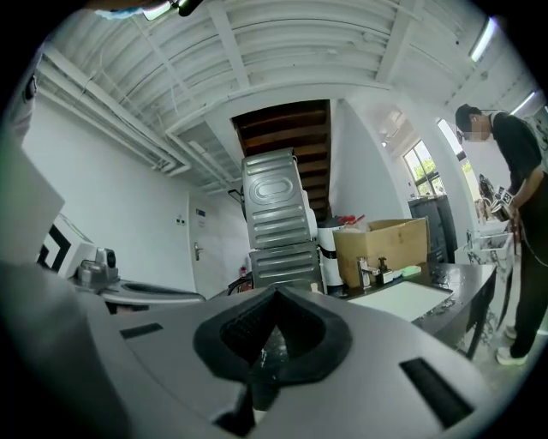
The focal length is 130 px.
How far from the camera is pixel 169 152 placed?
1303mm

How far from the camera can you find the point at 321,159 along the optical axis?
1.914m

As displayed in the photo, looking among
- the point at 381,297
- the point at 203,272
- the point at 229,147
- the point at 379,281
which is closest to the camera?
the point at 381,297

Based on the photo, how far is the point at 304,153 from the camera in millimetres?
1747

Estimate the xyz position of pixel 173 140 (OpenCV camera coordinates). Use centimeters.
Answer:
(-127.3, -101.2, 118.9)

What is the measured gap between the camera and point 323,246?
5.151ft

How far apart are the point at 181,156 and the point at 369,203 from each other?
8.250 feet

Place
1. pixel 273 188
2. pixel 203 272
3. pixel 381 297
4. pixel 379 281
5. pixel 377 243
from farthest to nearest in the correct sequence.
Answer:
pixel 203 272 → pixel 273 188 → pixel 377 243 → pixel 379 281 → pixel 381 297

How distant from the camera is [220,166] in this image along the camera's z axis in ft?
6.387

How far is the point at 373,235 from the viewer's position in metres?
0.617

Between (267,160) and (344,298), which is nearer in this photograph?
(344,298)

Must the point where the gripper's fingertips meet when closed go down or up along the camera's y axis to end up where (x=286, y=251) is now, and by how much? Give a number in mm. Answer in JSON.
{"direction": "down", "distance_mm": 165}

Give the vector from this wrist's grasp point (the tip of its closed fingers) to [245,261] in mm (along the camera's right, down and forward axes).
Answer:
(-985, 1228, 3878)

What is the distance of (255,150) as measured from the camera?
169.6 cm

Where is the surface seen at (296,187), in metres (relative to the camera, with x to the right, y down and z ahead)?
(0.163, -0.275, 1.002)

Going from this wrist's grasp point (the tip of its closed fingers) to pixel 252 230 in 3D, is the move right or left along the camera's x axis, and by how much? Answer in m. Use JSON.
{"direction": "left", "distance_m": 0.179}

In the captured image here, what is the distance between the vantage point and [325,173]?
203.4 centimetres

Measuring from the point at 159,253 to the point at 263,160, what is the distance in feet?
5.927

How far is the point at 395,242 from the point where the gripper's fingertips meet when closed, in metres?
0.851

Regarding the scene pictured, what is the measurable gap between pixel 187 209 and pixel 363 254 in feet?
8.523

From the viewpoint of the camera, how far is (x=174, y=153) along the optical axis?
136.0cm

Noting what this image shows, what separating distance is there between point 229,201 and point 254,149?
2.277m

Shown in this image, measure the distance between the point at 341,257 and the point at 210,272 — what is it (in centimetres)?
242.0

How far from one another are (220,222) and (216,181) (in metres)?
1.074

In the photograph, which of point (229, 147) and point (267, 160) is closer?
point (267, 160)

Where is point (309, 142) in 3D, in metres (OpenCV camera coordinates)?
(0.491, -1.170, 1.706)

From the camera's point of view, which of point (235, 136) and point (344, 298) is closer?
point (344, 298)
